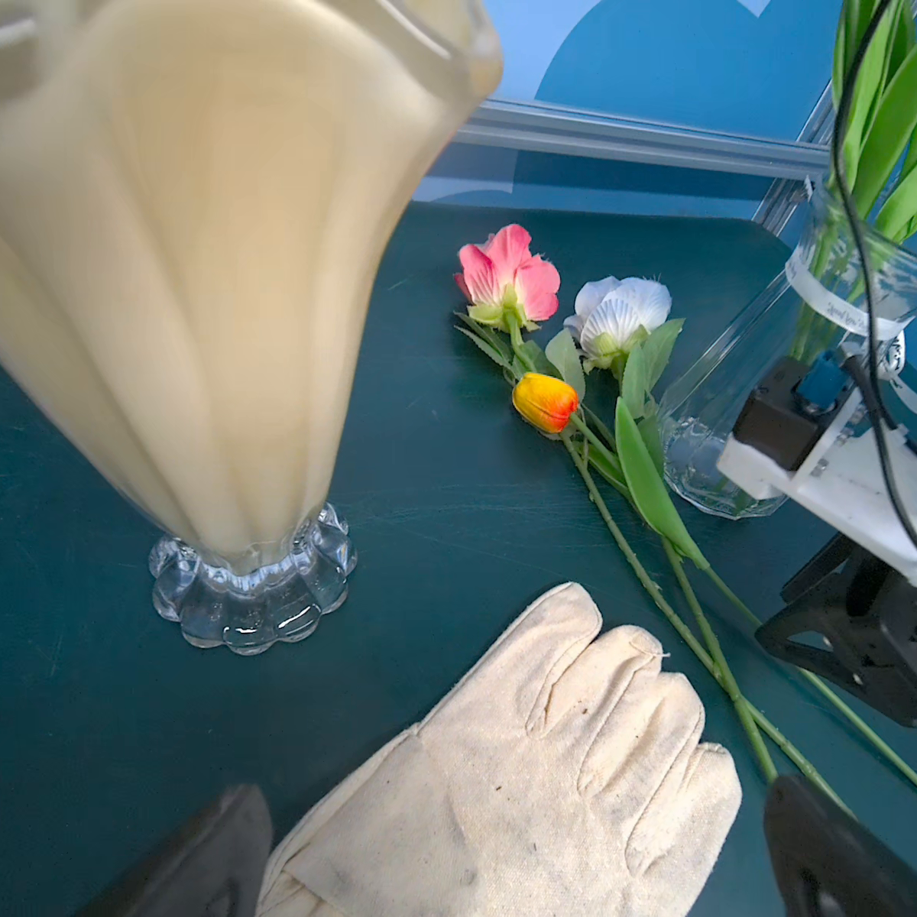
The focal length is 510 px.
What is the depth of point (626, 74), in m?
0.517
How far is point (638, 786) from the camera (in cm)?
23.6
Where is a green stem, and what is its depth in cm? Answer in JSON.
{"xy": [678, 568], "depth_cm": 31.5}
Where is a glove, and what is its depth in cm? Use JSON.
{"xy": [551, 800], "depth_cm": 22.5}
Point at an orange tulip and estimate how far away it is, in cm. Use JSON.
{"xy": [545, 399], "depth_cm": 33.7}
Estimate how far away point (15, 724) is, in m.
0.195
